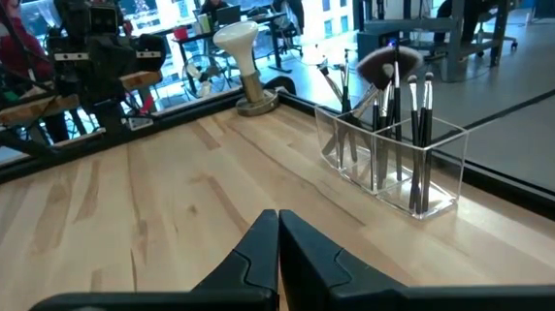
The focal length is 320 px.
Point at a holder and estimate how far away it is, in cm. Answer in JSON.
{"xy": [406, 173], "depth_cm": 33.4}
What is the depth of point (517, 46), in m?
3.327
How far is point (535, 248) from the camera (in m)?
0.255
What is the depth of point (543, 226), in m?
0.272
